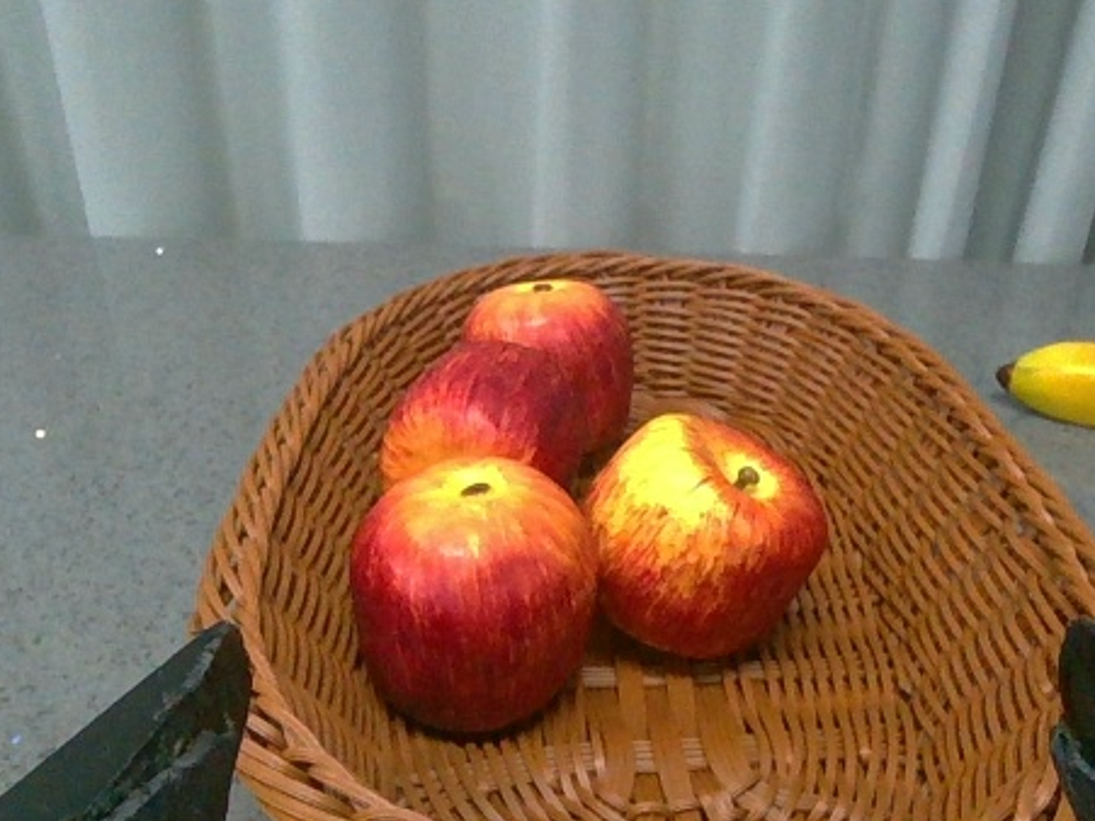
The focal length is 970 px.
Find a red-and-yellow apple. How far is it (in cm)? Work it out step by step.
Location: (472, 559)
Edge pixels: (459, 459), (492, 729)
Size in the image = sqrt((492 - 459)^2 + (729 - 459)^2) = 272 px
Real size ≈ 7.1 cm
Depth = focal length * real size / size in the image = 970 * 7.1 / 272 = 25.3 cm
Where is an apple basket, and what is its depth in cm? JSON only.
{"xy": [802, 810], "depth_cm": 24.3}
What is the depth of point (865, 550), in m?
0.34
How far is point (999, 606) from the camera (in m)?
0.27
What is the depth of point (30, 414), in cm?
44.3
